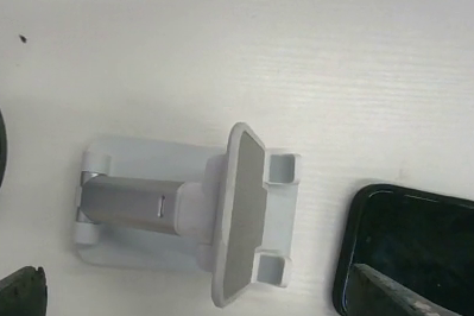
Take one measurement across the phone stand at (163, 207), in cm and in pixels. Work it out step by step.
Real span ≈ 11.0 cm
Opposite edges: (76, 199), (292, 220)
Span in pixels = √((292 − 76)² + (220 − 199)²) = 217 px
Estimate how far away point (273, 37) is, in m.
0.27
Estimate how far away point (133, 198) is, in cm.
21.8
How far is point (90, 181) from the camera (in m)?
0.24
